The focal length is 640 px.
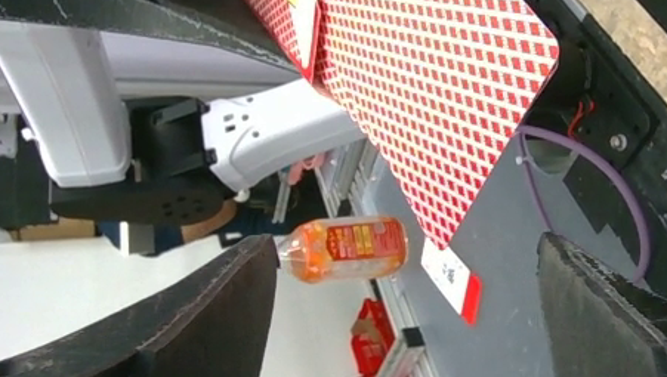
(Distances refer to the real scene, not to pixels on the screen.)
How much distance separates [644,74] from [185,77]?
55.5 cm

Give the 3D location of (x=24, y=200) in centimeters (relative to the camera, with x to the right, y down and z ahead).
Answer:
(-52.7, 1.9, 117.2)

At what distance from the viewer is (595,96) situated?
0.52m

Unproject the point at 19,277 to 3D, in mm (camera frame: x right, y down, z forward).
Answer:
(-1187, 337, 2612)

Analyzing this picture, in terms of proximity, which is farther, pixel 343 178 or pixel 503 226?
pixel 343 178

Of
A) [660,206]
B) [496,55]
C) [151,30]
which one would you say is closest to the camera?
[496,55]

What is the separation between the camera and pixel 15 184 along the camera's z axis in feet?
3.82

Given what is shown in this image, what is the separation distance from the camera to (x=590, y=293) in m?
0.10

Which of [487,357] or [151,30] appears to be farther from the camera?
[487,357]

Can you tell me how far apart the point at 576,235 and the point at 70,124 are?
42.0 cm

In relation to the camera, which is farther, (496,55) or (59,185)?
(59,185)

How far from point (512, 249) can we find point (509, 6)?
58.2cm

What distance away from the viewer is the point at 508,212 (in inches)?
26.27

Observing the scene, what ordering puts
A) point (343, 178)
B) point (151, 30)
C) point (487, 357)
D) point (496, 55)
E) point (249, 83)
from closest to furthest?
point (496, 55), point (151, 30), point (487, 357), point (249, 83), point (343, 178)

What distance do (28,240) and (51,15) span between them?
8.861ft

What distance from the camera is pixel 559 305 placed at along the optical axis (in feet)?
0.40

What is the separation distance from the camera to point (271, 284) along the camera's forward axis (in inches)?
5.65

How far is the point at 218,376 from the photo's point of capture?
0.346 feet

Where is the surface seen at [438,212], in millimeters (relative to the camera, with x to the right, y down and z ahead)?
(24, 5, 142)

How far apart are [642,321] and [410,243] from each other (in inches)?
32.81

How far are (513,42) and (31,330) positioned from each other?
2710 millimetres

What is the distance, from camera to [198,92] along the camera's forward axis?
82.4 cm

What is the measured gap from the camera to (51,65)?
0.40 meters
